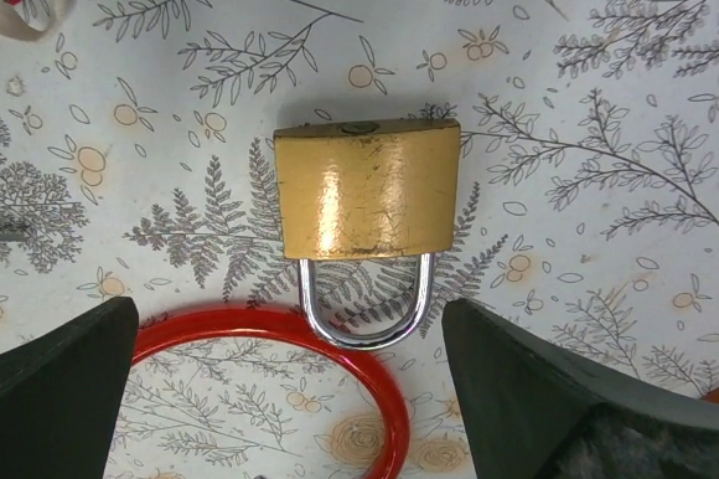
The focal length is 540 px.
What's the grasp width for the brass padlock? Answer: 6.5 centimeters
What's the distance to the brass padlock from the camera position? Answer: Maybe 19.0 centimeters.
